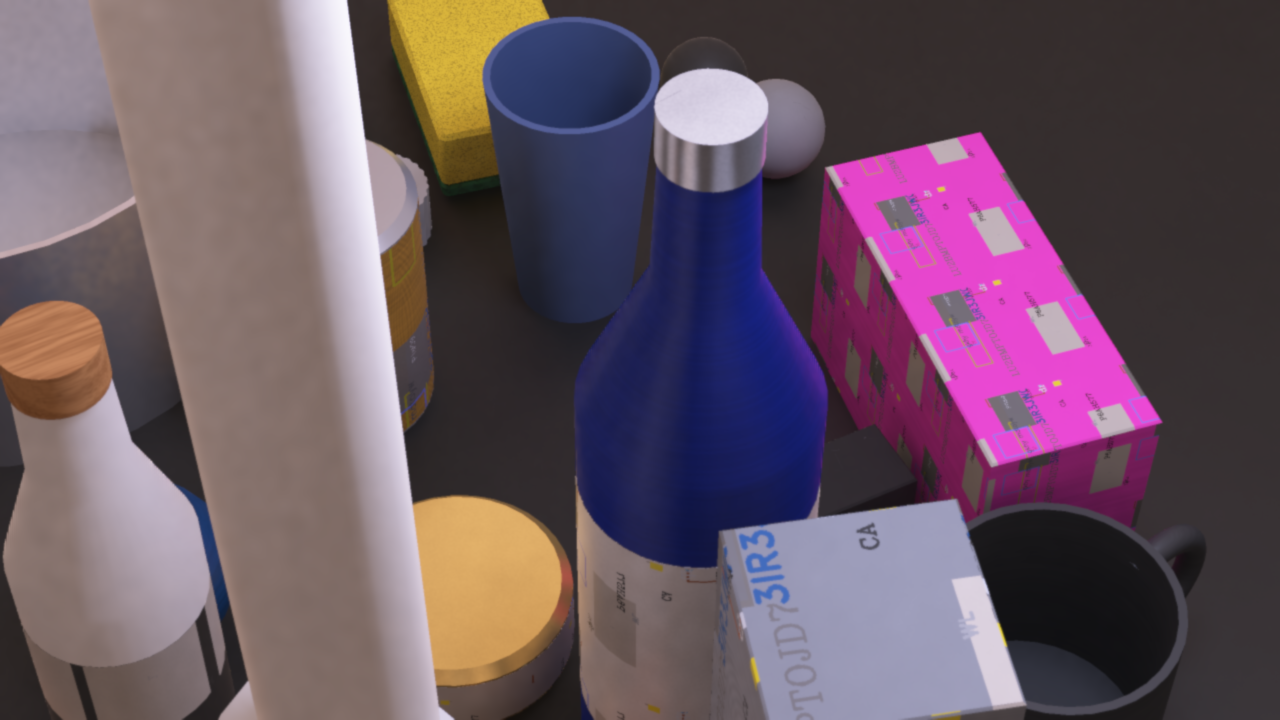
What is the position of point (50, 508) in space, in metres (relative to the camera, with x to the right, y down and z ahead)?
(-0.173, 0.043, 0.701)

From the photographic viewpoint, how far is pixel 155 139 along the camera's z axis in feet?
1.517

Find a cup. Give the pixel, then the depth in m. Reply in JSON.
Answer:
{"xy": [572, 171], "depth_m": 0.915}

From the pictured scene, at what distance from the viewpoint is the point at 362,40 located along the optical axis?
3.641 feet

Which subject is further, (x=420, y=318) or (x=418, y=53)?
(x=418, y=53)

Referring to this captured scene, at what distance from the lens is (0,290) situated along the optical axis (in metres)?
0.865

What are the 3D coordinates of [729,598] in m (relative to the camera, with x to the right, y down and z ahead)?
(0.025, 0.066, 0.660)

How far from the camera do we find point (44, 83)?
1.042 meters

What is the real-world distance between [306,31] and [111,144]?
0.630m

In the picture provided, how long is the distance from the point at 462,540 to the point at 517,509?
25 millimetres

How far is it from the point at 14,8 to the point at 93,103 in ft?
0.187

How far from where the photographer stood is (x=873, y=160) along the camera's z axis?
916 mm

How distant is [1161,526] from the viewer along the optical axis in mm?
920

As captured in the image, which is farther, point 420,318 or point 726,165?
point 420,318

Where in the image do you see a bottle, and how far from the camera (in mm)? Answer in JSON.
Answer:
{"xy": [688, 413], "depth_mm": 681}

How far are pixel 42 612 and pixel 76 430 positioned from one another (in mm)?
73

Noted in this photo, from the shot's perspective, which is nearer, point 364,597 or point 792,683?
point 364,597

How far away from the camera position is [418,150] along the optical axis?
1.060 meters

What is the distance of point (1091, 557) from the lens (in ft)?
2.735
